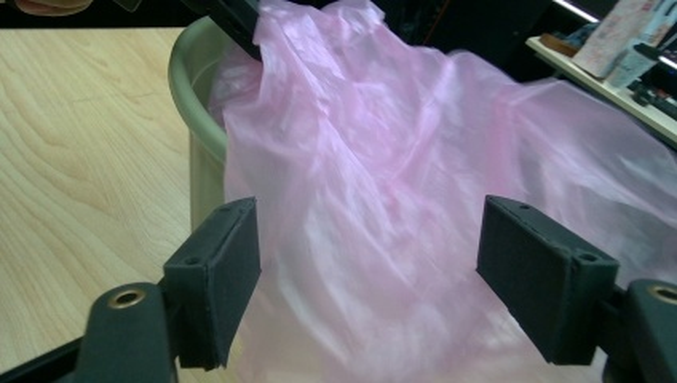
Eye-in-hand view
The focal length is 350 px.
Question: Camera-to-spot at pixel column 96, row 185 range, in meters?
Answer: 0.338 m.

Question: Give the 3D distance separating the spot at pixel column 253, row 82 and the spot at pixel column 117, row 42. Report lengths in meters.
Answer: 0.441 m.

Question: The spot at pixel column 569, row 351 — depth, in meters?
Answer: 0.070 m.

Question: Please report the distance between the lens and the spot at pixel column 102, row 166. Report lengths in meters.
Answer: 0.355 m.

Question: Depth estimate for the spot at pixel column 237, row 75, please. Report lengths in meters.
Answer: 0.193 m.

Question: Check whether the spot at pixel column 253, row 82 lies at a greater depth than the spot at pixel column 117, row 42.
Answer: No.

